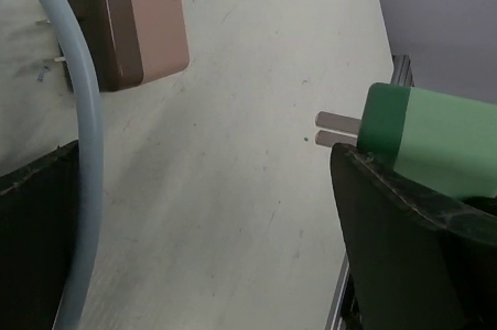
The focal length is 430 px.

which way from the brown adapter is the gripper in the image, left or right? Right
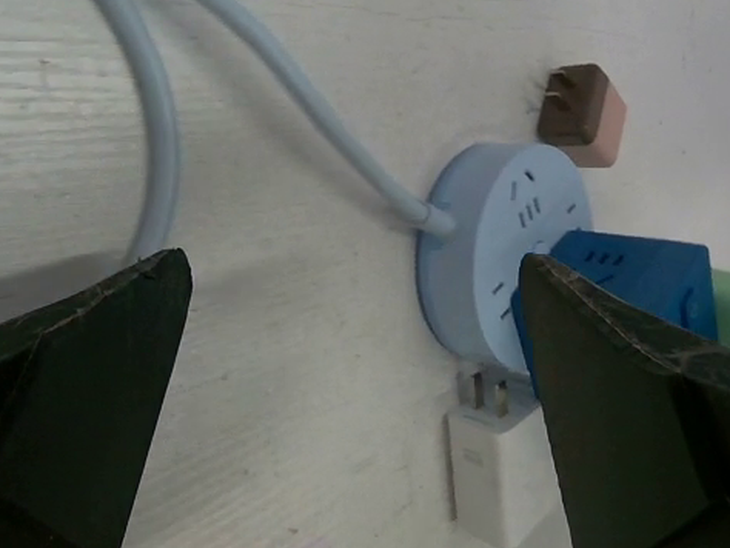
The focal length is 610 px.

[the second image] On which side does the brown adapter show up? Right
